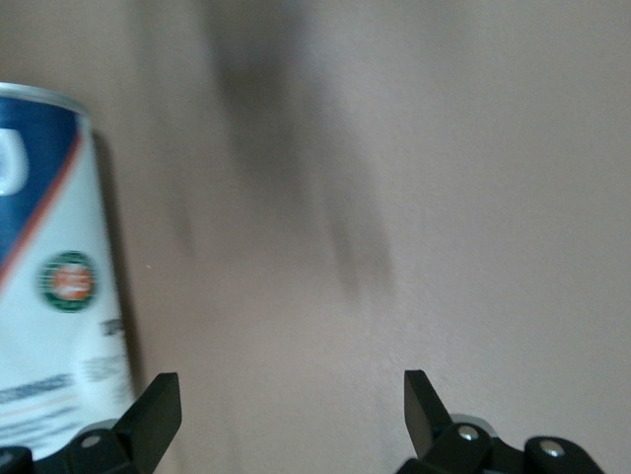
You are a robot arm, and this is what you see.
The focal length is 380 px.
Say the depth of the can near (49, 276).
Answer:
About 18.5cm
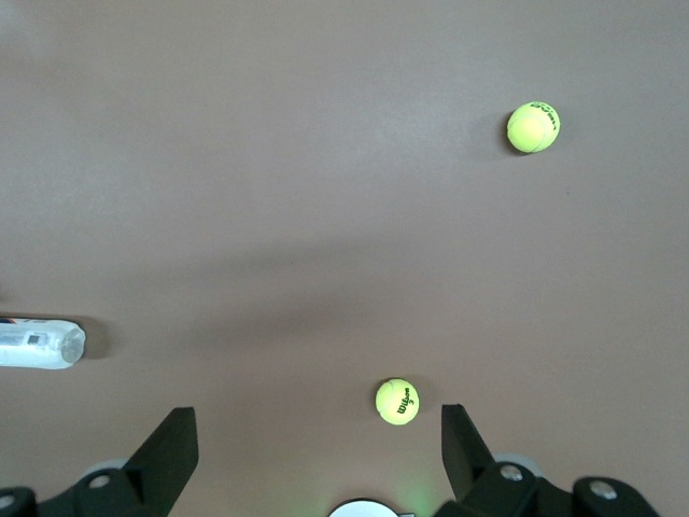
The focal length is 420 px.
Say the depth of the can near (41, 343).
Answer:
About 62.6cm
